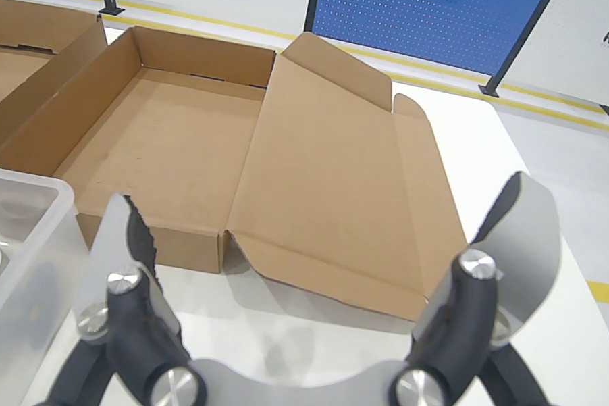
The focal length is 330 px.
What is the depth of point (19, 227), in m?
0.266
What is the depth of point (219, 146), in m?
0.410
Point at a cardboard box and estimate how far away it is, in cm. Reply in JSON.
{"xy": [329, 186], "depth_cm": 34.4}
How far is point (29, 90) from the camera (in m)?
0.348
